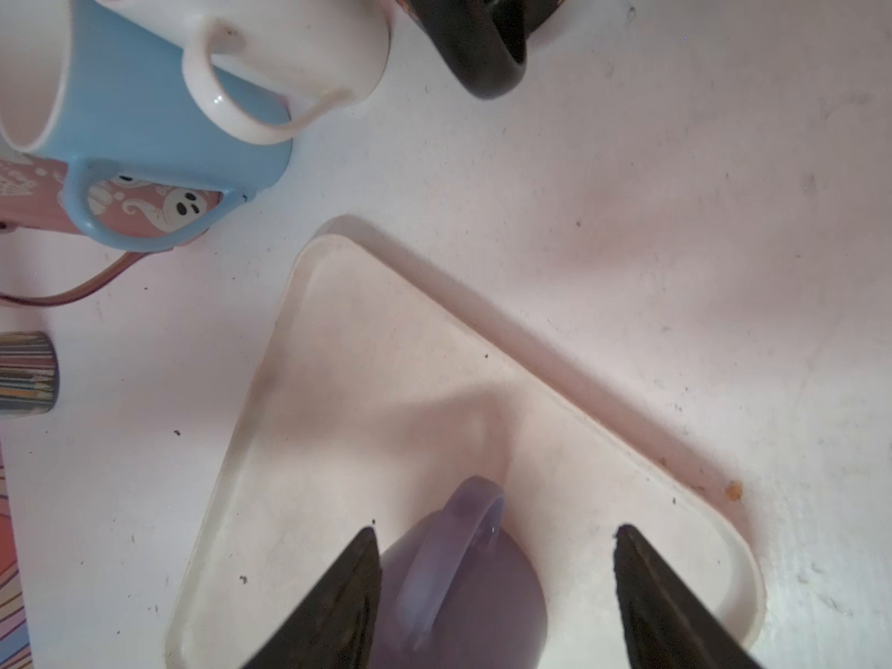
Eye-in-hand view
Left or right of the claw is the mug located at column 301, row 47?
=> Left.
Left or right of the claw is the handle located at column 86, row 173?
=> Left.
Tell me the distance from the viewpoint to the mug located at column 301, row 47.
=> 6.3 inches.
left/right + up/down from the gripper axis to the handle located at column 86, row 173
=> 7.0 inches left, 2.9 inches up.
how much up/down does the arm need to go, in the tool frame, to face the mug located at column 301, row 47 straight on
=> 4.6 inches up.
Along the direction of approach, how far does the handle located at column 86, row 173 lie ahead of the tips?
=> 4.7 inches.
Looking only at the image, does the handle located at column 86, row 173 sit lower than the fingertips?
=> No.
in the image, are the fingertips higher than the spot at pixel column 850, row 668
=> Yes.
